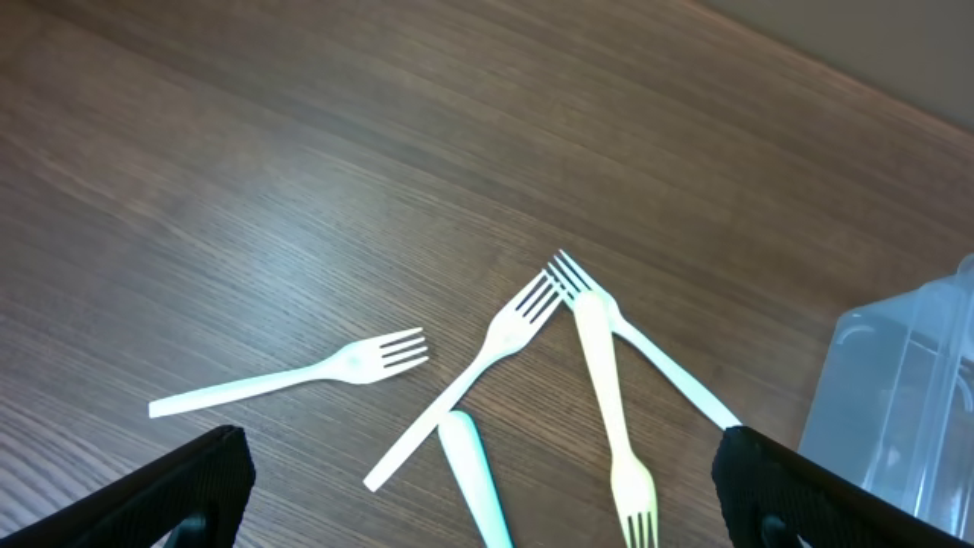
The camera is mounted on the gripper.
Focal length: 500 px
[request] Is a rightward sweep from the image centre the one that risks meeting the container at x=888, y=436?
a: yes
b: no
[reply] a
[request] Suppose a gust pushed the angled fork at x=367, y=363 rightward in the camera's view. Would that bring it nearer to the long fork at x=525, y=312 side to side?
a: yes
b: no
[reply] a
[request] If the container at x=888, y=436 slid sideways at a constant speed, which way, left or right, would get it out of the photo sooner?
a: left
b: right
[reply] b
[request] To put a marker next to the angled fork at x=367, y=363 on the side farthest from the long fork at x=525, y=312, should it go on the right or left of the angled fork at x=367, y=363 in the photo?
a: right
b: left
[reply] b
